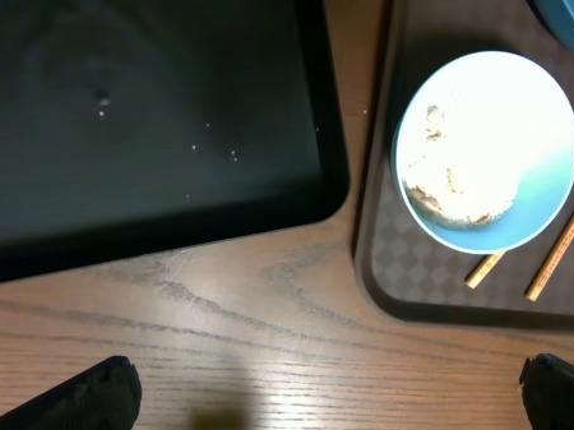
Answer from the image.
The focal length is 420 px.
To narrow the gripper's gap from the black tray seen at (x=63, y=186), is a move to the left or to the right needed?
left
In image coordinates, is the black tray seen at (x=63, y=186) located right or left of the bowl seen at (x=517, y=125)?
left
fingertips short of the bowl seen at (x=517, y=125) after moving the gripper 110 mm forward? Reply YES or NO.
YES
